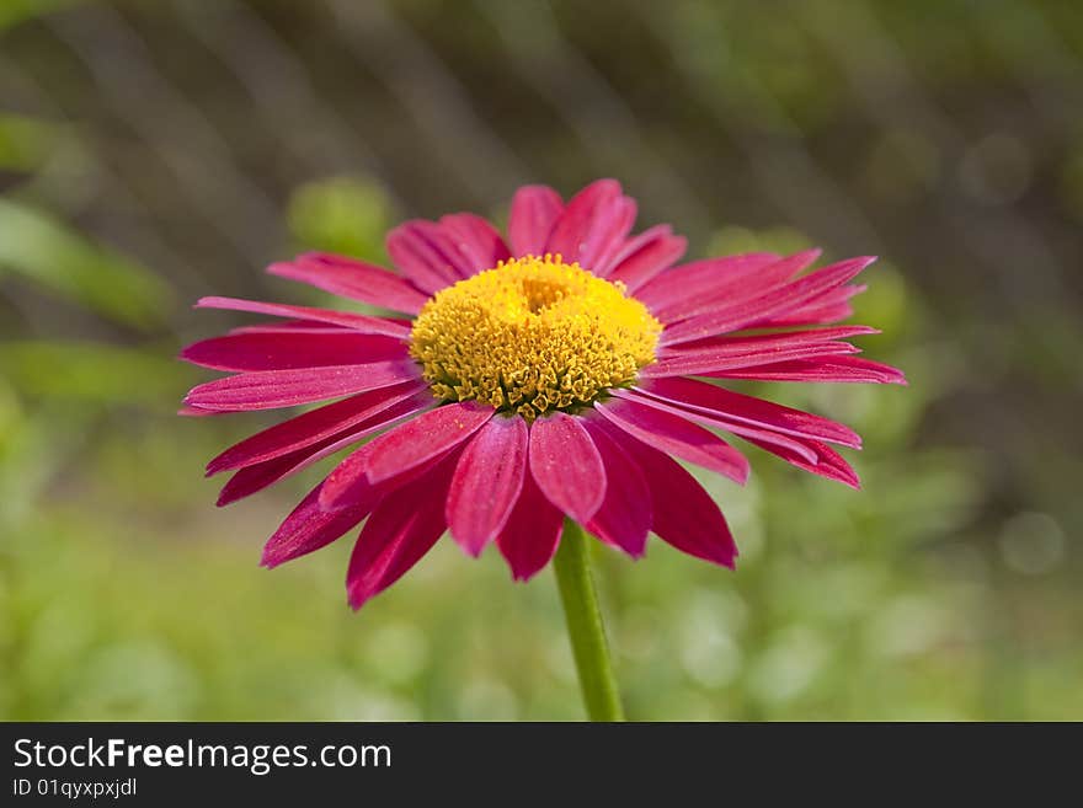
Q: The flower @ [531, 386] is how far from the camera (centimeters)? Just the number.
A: 18.2
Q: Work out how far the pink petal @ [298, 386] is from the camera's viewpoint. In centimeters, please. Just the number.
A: 18.5
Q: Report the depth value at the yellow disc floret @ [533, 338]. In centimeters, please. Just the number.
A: 18.5
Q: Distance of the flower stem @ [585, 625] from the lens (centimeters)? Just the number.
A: 17.1
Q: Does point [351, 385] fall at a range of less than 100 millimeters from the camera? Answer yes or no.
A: No.
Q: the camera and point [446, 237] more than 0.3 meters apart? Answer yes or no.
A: No.
